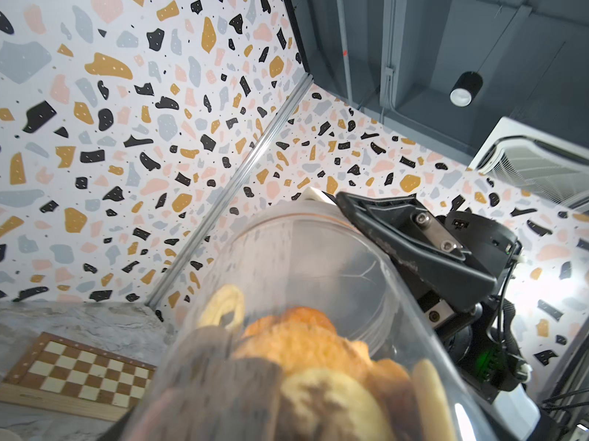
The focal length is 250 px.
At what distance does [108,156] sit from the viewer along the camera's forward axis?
0.568m

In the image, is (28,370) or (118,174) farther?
(118,174)

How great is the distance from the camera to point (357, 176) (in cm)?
79.7

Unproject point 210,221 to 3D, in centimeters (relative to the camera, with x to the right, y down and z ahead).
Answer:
(-28.7, 0.5, 87.2)

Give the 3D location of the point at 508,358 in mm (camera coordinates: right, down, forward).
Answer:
(187, 113, 198)

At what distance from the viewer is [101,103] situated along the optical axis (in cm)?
51.9

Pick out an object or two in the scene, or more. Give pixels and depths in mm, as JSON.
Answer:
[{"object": "cookies", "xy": [304, 362], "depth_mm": 65}]

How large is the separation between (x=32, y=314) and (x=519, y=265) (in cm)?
112.2

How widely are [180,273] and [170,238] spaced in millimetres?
137

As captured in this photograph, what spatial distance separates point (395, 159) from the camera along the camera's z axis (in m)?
0.780

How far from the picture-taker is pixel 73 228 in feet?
1.919

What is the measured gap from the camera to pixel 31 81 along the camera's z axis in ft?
1.441

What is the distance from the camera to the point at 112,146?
1.858 ft

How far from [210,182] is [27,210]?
0.398 m

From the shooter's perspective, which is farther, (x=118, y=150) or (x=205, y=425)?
(x=118, y=150)

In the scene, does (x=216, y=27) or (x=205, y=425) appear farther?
(x=216, y=27)

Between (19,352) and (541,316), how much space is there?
3.573ft

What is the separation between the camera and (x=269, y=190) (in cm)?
86.7
